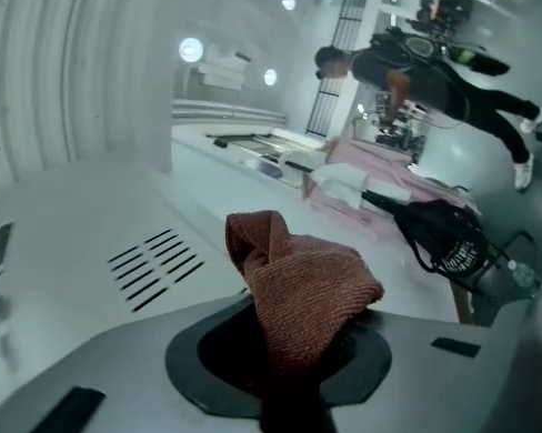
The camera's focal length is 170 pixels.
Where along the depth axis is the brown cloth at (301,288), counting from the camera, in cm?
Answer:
7.3
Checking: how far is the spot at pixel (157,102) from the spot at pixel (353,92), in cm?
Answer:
472.5
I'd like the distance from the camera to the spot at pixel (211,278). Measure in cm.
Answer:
11.7
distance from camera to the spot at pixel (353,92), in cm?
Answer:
355.6
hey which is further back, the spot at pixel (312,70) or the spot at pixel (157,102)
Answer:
spot at pixel (312,70)
